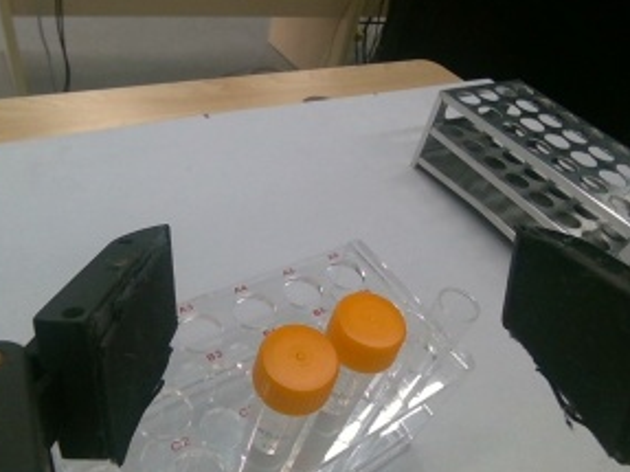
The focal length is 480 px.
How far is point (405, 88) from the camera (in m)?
0.591
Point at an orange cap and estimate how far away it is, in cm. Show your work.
Location: (297, 356)
Opposite edges: (295, 326), (295, 413)
Size in pixels = 413 − 326 = 87 px
True size ≈ 2.1 cm
Depth = focal length × true size / size in pixels = 480 × 2.1 / 87 = 11.6 cm
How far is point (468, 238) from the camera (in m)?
0.367
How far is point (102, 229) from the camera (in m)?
0.305
